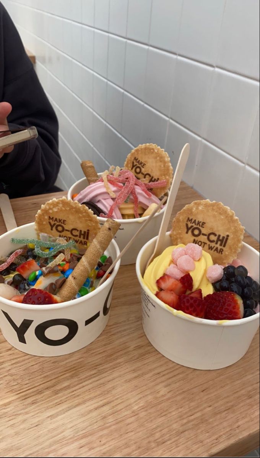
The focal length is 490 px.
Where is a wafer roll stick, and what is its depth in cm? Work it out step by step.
Pixel: (89, 260)
Opposite edges: (62, 300), (115, 221)
Size in the image = √((115 − 62)² + (300 − 221)²) = 95 px
Physical size ≈ 9.1 cm
Depth = focal length × physical size / size in the image = 490 × 9.1 / 95 = 46.9 cm
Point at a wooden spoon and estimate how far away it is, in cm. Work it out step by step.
Pixel: (170, 202)
Opposite edges: (145, 268), (187, 143)
Size in the image = √((187 − 145)² + (268 − 143)²) = 132 px
Physical size ≈ 13.0 cm
Depth = focal length × physical size / size in the image = 490 × 13.0 / 132 = 48.3 cm
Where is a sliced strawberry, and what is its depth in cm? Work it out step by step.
Pixel: (223, 306)
Opposite edges: (205, 305), (243, 307)
Size in the image = √((243 − 205)² + (307 − 305)²) = 38 px
Physical size ≈ 3.4 cm
Depth = focal length × physical size / size in the image = 490 × 3.4 / 38 = 43.8 cm
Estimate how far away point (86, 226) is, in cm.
49.3
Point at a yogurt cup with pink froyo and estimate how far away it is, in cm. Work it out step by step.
Pixel: (128, 195)
Opposite edges: (121, 263), (151, 144)
Size in the image = √((151 − 121)² + (263 − 144)²) = 123 px
Physical size ≈ 14.6 cm
Depth = focal length × physical size / size in the image = 490 × 14.6 / 123 = 58.2 cm
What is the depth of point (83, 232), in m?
0.496
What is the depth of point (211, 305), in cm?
43.8
